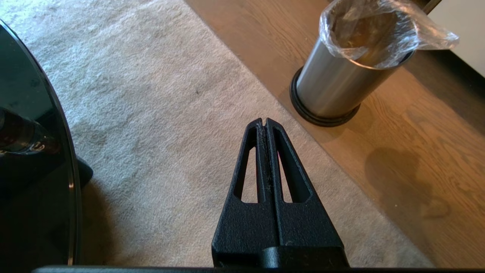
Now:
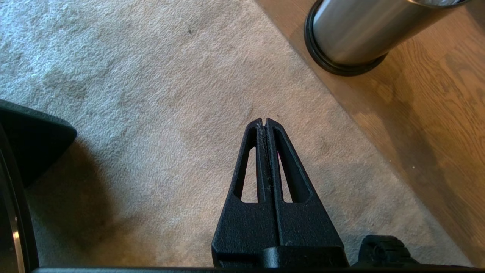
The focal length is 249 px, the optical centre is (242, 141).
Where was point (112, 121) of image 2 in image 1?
[125, 165]
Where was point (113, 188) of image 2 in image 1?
[119, 226]
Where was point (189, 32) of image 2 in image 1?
[197, 92]
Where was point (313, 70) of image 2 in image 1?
[298, 122]
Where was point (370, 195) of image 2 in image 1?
[359, 232]
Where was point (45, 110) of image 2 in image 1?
hidden
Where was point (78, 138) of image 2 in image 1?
[92, 179]
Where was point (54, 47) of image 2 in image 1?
[85, 104]
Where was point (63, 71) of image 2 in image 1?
[88, 122]
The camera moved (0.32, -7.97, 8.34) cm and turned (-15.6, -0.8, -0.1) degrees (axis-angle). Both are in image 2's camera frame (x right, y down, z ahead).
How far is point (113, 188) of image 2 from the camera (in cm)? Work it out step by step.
In image 1: (119, 226)
Lens distortion: small
With the camera's turn undone = (119, 226) rotated by (15.6, 0.8, 0.1) degrees = (129, 155)
Disparity in y = 155 − 188 = -33 px
Pixels from centre = 155 − 141 = 14 px
Depth = (focal length × move down − pixels from centre × move ahead) / disparity = (249 × (-7.97) − 14 × 8.34) / (-33) = (-1984.53 − 116.76) / (-33) = -2101.29 / (-33) = 63.7 cm
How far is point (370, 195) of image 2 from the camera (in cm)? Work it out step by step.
In image 1: (359, 232)
Lens distortion: small
With the camera's turn undone = (359, 232) rotated by (15.6, 0.8, 0.1) degrees = (356, 161)
Disparity in y = 161 − 195 = -34 px
Pixels from centre = 161 − 141 = 20 px
Depth = (focal length × move down − pixels from centre × move ahead) / disparity = (249 × (-7.97) − 20 × 8.34) / (-34) = (-1984.53 − 166.8) / (-34) = -2151.33 / (-34) = 63.3 cm
